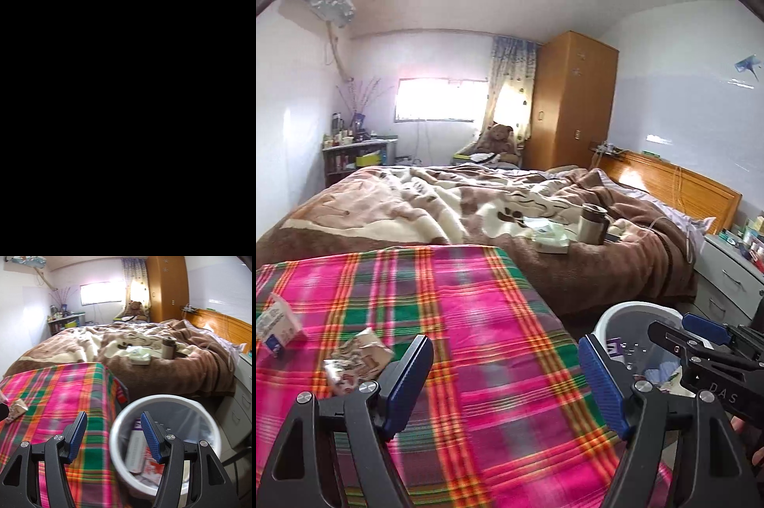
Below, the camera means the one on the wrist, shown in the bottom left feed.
<question>How far is the white trash bin at pixel (x=115, y=442) from where the picture was taken in metres?</question>
<answer>0.195m</answer>
<question>How far is the wrapper at pixel (x=17, y=410) from where the picture was taken in metres?</question>
<answer>0.215m</answer>
<question>How far is the purple-and-white box at pixel (x=136, y=447) from where the picture was taken in metres?</question>
<answer>0.240m</answer>
<question>How far is the spot at pixel (x=118, y=298) from where the picture was taken in metres?</question>
<answer>2.113m</answer>
<question>How far is the spot at pixel (x=33, y=302) from where the picture was taken in metres?</question>
<answer>1.240m</answer>
<question>How far is the spot at pixel (x=181, y=342) from where the picture was taken in metres?</question>
<answer>0.947m</answer>
